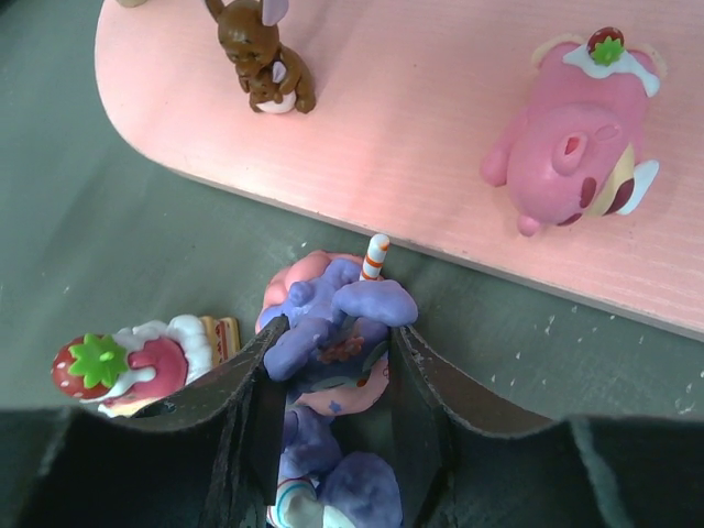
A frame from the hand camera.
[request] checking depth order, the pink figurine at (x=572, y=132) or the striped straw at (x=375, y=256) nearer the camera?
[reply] the pink figurine
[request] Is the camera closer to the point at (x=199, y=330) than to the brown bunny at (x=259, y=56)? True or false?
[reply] false
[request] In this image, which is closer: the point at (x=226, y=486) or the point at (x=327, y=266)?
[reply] the point at (x=226, y=486)
